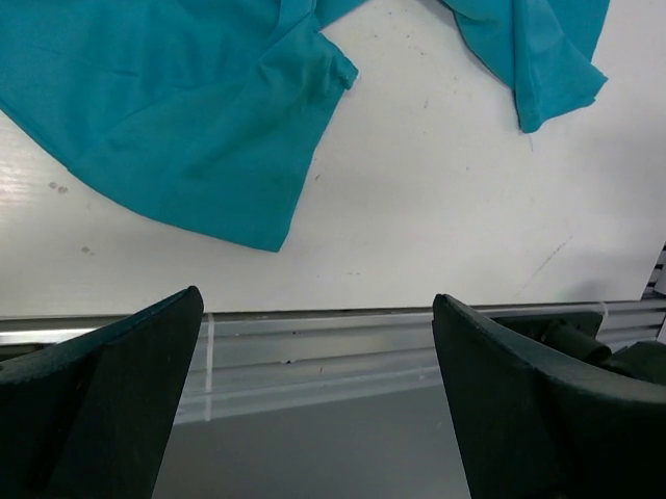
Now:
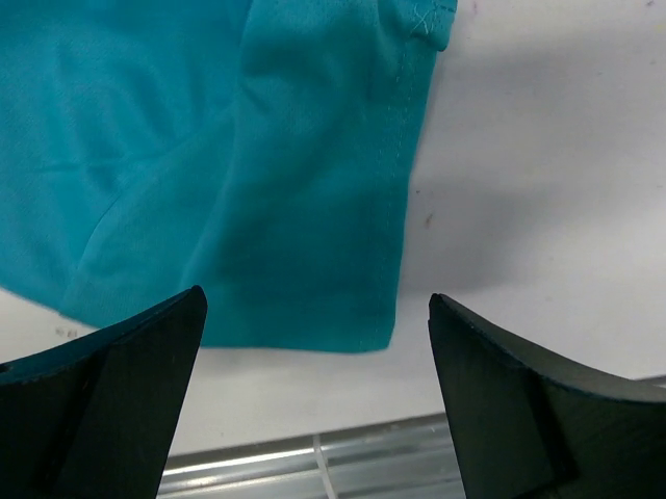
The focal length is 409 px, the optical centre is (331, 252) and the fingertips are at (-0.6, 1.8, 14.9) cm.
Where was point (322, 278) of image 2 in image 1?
[253, 195]
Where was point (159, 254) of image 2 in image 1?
[161, 147]
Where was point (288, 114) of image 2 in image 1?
[275, 91]
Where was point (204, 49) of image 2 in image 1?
[234, 41]
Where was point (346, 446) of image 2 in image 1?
[229, 324]
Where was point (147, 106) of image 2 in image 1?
[191, 57]
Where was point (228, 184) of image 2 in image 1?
[225, 118]
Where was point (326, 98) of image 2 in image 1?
[294, 91]
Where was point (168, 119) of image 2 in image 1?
[201, 69]
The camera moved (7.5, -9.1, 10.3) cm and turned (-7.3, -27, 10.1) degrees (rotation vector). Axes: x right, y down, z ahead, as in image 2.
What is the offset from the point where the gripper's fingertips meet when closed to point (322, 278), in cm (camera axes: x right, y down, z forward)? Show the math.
Match in image 1: (253, 195)
Lens distortion: small
Corrected for the turn = (253, 195) rotated by (7.3, 27, -10.1) degrees = (435, 136)
Disparity in y = 136 - 278 = -142 px
Pixels from centre = 136 - 252 = -116 px
Depth = (focal length × move down - pixels from centre × move ahead) / disparity = (409 × (-9.1) - (-116) × 10.3) / (-142) = (-3721.9 - (-1194.8)) / (-142) = -2527.1 / (-142) = 17.8 cm
Right of the camera = (x - centre x) × depth / focal length = (322 - 331) × 17.8 / 409 = -0.4 cm
Down from the camera = (y - centre y) × depth / focal length = (278 - 252) × 17.8 / 409 = 1.1 cm
Offset = (right, down, depth) - fingertips = (-0.4, 1.1, 17.8) - (-0.6, 1.8, 14.9) = (0.2, -0.7, 2.9) cm
Would the fingertips close on that exact spot? no
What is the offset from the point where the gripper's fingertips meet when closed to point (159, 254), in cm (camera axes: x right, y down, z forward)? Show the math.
Match in image 1: (161, 147)
Lens distortion: small
Corrected for the turn = (161, 147) rotated by (7.3, 27, -10.1) degrees = (340, 114)
Disparity in x = 340 - 159 = 181 px
Pixels from centre = 340 - 331 = 9 px
Depth = (focal length × move right - pixels from centre × move ahead) / disparity = (409 × 7.5 - 9 × 10.3) / 181 = (3067.5 - 92.7) / 181 = 2974.8 / 181 = 16.4 cm
Right of the camera = (x - centre x) × depth / focal length = (159 - 331) × 16.4 / 409 = -6.9 cm
Down from the camera = (y - centre y) × depth / focal length = (254 - 252) × 16.4 / 409 = 0.1 cm
Offset = (right, down, depth) - fingertips = (-6.9, 0.1, 16.4) - (-0.6, 1.8, 14.9) = (-6.3, -1.7, 1.5) cm
Would the fingertips close on that exact spot? no
